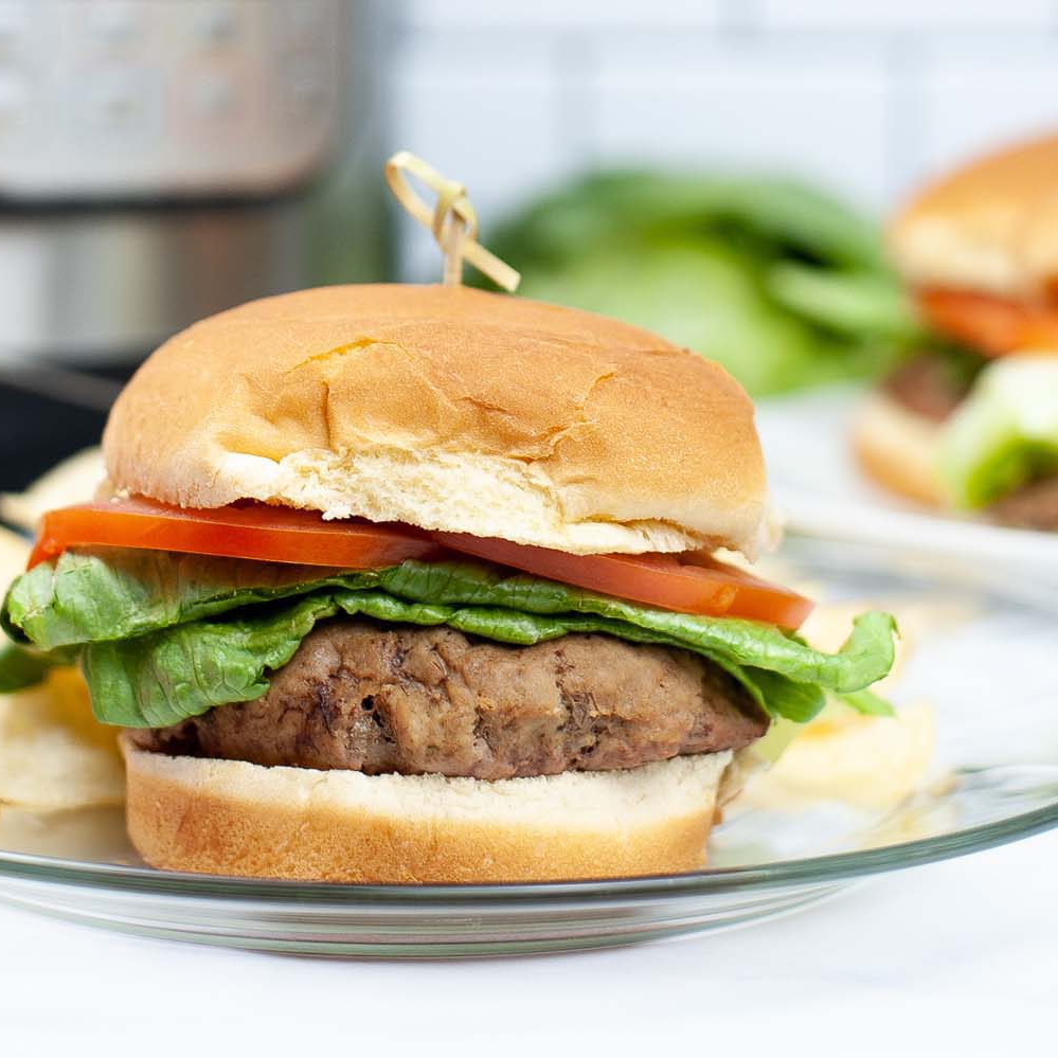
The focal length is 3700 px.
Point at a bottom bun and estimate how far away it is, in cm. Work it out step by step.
Position in the image: (419, 820)
Opposite edges: (127, 820), (711, 825)
Apparent span = sqrt((711 - 127)**2 + (825 - 820)**2) = 584 px
Real span ~ 9.4 cm
Depth = focal length * real span / apparent span = 3700 * 9.4 / 584 = 59.6 cm
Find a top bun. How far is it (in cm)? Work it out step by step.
Position in the image: (448, 423)
Opposite edges: (122, 394), (757, 451)
Apparent span = sqrt((757 - 122)**2 + (451 - 394)**2) = 638 px
Real span ~ 10.3 cm
Depth = focal length * real span / apparent span = 3700 * 10.3 / 638 = 59.7 cm
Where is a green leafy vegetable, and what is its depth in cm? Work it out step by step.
Position in the image: (255, 627)
Opposite edges: (3, 620), (889, 642)
Apparent span = sqrt((889 - 3)**2 + (642 - 620)**2) = 886 px
Real span ~ 14.4 cm
Depth = focal length * real span / apparent span = 3700 * 14.4 / 886 = 60.1 cm
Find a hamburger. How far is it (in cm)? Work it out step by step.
Position in the image: (425, 591)
Opposite edges: (20, 583), (891, 629)
Apparent span = sqrt((891 - 20)**2 + (629 - 583)**2) = 872 px
Real span ~ 14.1 cm
Depth = focal length * real span / apparent span = 3700 * 14.1 / 872 = 59.8 cm
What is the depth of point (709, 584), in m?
0.603
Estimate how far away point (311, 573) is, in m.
0.601
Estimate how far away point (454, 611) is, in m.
0.598
